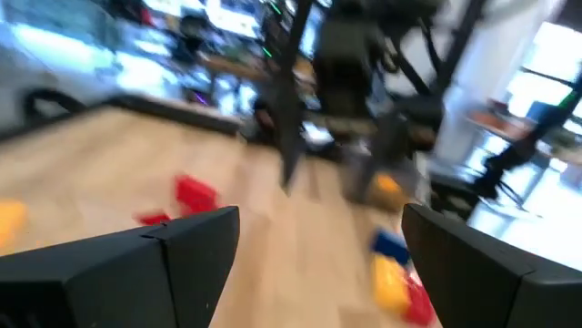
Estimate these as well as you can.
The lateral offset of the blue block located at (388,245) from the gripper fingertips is 124 millimeters to the right.
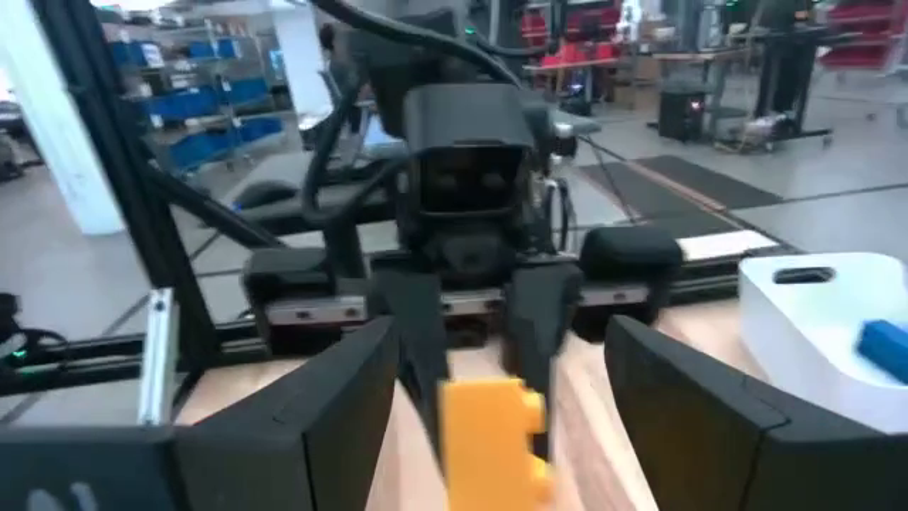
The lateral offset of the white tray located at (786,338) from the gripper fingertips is 261 millimeters to the right.
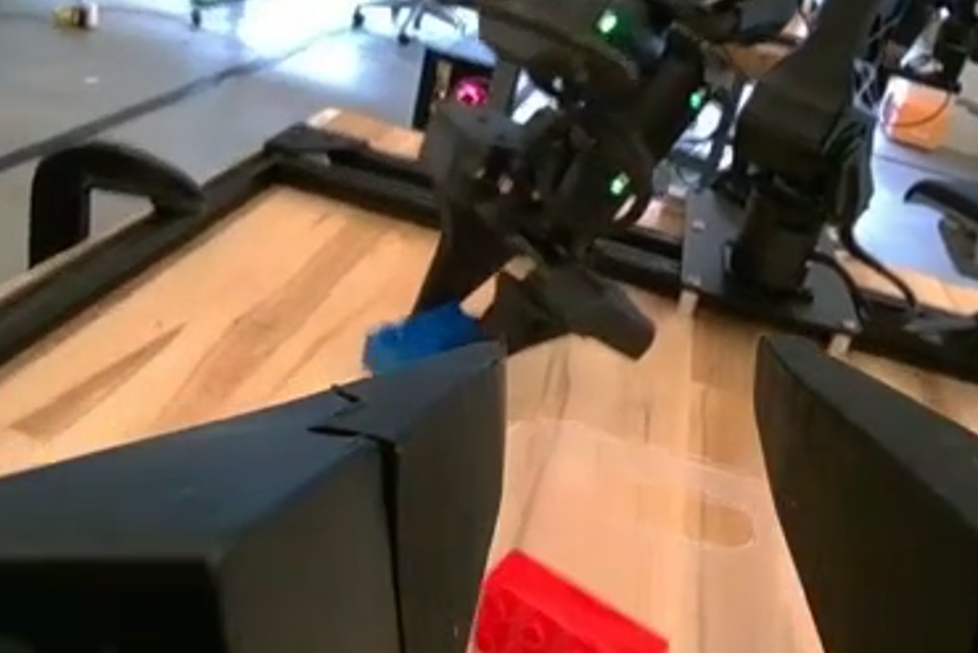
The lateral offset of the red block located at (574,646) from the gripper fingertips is 3 millimeters to the left.
